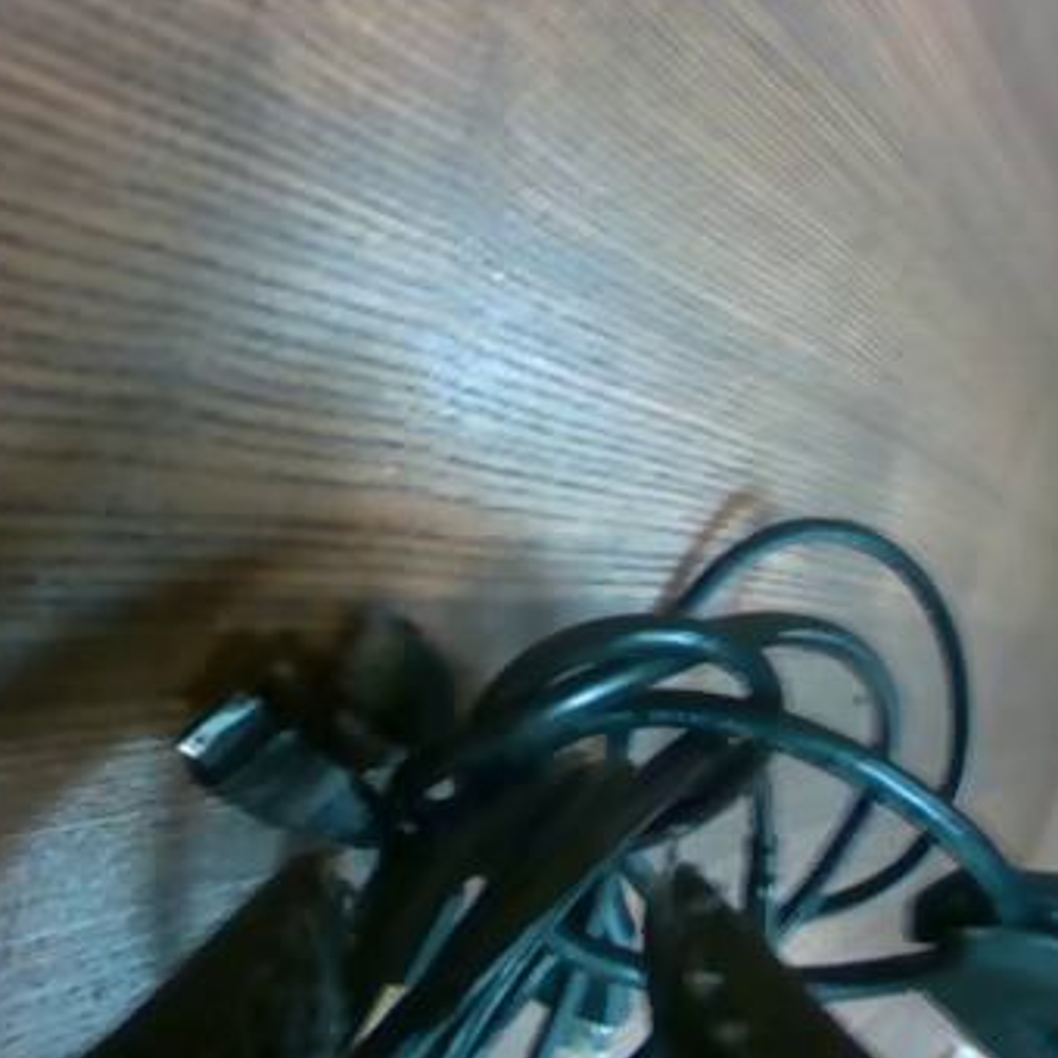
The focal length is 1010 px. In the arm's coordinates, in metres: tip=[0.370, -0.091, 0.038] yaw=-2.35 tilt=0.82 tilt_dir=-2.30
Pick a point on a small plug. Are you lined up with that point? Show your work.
Small plug: pixel (231, 751)
Spot straight below the gripper: (185, 691)
Offset right in the picture ~ 0.003 m
Offset up in the picture ~ -0.009 m
Picture right, in the arm's axes = (cos(yaw), sin(yaw)) = (cos(-2.35), sin(-2.35)) = (-0.703, -0.711)
Picture up, in the arm's axes = (-sin(yaw), cos(yaw)) = (0.711, -0.703)
Move = offset right * picture right + offset up * picture up = 0.003 * (-0.703, -0.711) + (-0.009) * (0.711, -0.703) = (-0.009, 0.004) m
Target = tip + move = (0.370, -0.091) + (-0.009, 0.004) = (0.361, -0.087) m
Length of the move = sqrt((-0.009)**2 + 0.004**2) = 0.010 m
Lined up (within 0.02 m)? 0.010 < 0.02, so yes
